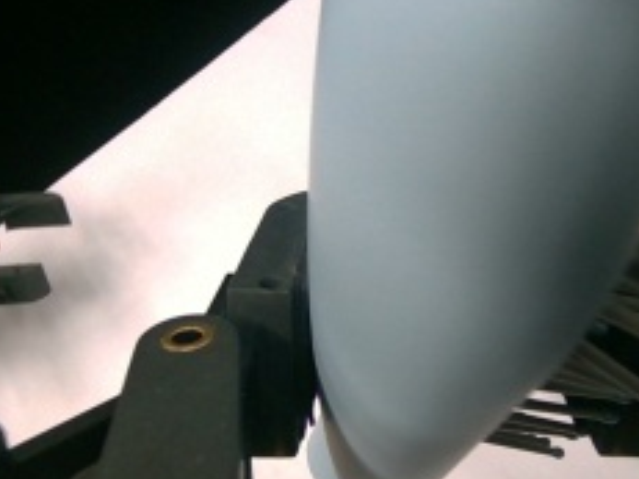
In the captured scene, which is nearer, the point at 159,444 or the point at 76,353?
the point at 159,444

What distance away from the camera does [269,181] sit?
42.6cm

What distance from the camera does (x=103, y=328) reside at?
1.324 ft

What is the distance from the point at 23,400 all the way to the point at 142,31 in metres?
0.85

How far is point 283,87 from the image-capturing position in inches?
19.31

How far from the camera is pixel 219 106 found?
509 millimetres

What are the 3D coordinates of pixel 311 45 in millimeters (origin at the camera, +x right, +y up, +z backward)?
(-6, 166, -513)

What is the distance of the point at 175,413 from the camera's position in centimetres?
6.4

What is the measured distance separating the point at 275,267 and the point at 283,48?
18.68 inches

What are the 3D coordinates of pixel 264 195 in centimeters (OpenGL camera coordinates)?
(-3.6, 3.1, -41.9)

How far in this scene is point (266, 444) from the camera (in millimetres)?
82

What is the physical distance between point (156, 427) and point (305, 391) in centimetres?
2.6

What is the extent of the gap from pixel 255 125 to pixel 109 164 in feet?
0.45

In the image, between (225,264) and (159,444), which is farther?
(225,264)

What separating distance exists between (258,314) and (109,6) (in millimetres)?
1089

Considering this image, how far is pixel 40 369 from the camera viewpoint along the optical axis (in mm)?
404

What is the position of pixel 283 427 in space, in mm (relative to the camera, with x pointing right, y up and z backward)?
(-5, -25, -82)

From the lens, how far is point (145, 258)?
429 mm

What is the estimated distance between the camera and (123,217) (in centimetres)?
46.8

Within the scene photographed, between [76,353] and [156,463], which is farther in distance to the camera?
[76,353]

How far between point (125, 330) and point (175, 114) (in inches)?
8.34
